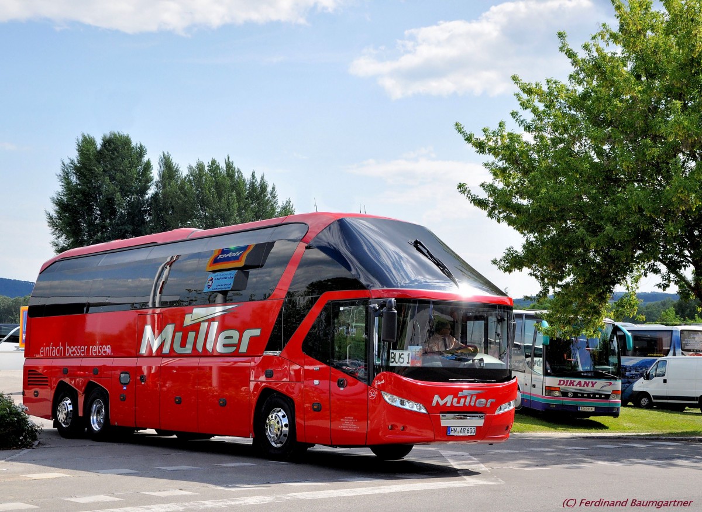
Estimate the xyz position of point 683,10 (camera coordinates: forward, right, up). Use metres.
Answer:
(22.64, 8.49, 6.26)

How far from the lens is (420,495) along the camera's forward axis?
33.3 ft

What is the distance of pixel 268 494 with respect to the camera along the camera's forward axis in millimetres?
10039

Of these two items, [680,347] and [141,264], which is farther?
[680,347]

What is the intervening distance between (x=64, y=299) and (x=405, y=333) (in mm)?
10171

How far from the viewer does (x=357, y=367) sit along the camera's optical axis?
41.3ft

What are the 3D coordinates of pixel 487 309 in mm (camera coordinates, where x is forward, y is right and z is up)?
(13258, 2041, -796)

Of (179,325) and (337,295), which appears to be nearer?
(337,295)

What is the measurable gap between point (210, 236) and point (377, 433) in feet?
18.7

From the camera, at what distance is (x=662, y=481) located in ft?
40.1

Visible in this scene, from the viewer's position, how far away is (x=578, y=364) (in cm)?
2723

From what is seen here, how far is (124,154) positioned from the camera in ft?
193

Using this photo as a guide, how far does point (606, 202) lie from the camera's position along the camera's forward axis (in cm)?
2158

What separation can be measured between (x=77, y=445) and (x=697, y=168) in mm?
14491

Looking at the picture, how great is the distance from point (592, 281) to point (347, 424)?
11.9 meters

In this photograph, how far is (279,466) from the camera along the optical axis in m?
13.0

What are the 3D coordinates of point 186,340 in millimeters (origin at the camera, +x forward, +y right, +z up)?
(15789, -2920, -1510)

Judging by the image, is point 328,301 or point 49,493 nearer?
point 49,493

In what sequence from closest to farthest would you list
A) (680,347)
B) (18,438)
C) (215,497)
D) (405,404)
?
(215,497), (405,404), (18,438), (680,347)

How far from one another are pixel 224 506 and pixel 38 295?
13.1m

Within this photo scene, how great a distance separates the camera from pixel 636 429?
2712 centimetres

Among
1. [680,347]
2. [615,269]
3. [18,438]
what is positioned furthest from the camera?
[680,347]

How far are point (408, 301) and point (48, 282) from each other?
11106 mm
